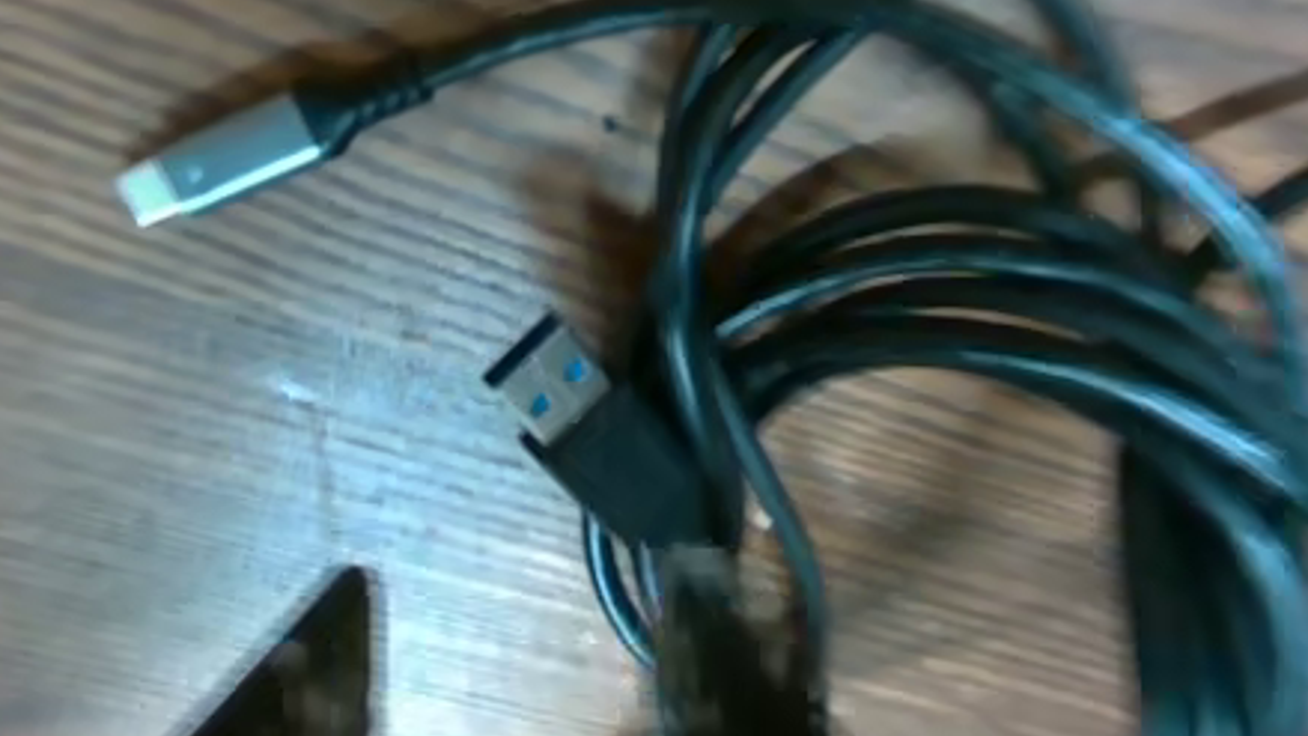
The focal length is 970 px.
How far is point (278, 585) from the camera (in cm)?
16.4
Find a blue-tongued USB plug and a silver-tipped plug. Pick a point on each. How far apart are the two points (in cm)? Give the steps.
Blue-tongued USB plug: at (570, 400), depth ≈ 13.7 cm
Silver-tipped plug: at (213, 180), depth ≈ 12.5 cm
Gap across the image ≈ 5.6 cm
Depth gap = 13.7 - 12.5 = 1.2 cm
Total distance = sqrt(gap across the image^2 + depth gap^2) = sqrt(5.6^2 + 1.2^2) = 5.7 cm
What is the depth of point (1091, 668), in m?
0.18
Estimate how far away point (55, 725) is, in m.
0.18
